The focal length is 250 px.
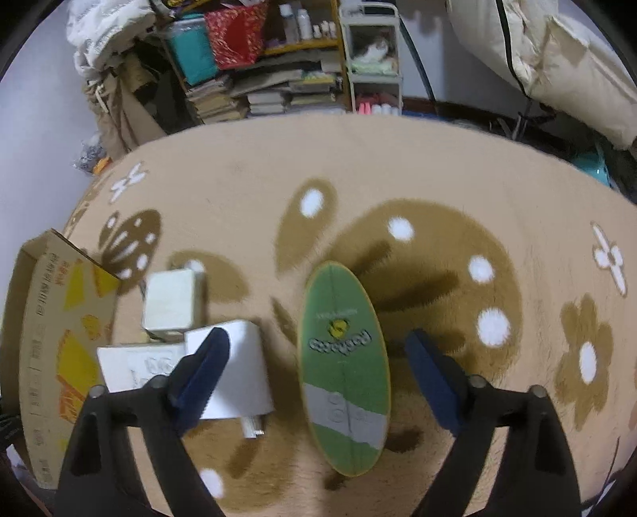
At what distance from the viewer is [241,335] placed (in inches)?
5.68

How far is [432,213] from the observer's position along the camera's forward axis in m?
0.19

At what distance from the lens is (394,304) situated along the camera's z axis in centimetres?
15.7

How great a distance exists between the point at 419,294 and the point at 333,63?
95.4 centimetres

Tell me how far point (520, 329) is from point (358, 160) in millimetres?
213

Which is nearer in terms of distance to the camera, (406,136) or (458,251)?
(458,251)

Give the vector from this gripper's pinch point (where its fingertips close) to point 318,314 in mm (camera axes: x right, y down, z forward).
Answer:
(0, -4, 30)

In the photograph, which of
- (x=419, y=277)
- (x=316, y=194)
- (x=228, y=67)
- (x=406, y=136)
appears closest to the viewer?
(x=419, y=277)

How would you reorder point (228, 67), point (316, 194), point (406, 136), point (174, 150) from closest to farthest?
1. point (316, 194)
2. point (406, 136)
3. point (174, 150)
4. point (228, 67)

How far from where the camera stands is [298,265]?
0.18 meters

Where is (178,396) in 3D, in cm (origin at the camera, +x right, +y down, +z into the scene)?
(-4.5, 4.3, 6.3)

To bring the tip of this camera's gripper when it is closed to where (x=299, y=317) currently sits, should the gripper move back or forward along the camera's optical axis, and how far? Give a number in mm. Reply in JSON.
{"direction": "forward", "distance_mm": 36}

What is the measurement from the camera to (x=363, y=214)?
19.6 cm

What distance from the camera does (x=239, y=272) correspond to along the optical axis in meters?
0.19

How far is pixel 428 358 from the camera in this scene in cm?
8.4

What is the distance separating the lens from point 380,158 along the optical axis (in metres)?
0.23

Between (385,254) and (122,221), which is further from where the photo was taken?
(122,221)

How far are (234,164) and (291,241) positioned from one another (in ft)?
0.46

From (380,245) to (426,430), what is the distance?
134 mm

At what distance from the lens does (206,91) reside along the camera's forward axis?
2.442 ft

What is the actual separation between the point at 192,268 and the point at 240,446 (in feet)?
0.50

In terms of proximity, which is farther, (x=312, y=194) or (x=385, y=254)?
(x=312, y=194)

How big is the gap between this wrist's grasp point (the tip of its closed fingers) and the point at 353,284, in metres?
0.05

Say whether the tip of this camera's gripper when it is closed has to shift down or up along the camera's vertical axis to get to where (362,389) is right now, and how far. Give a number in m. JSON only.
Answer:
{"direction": "down", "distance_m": 0.038}

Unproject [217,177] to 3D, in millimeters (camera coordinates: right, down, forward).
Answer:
(-114, -100, 253)

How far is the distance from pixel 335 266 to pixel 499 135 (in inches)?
44.65

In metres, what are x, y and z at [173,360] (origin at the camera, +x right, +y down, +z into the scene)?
(-0.098, 0.065, 0.138)
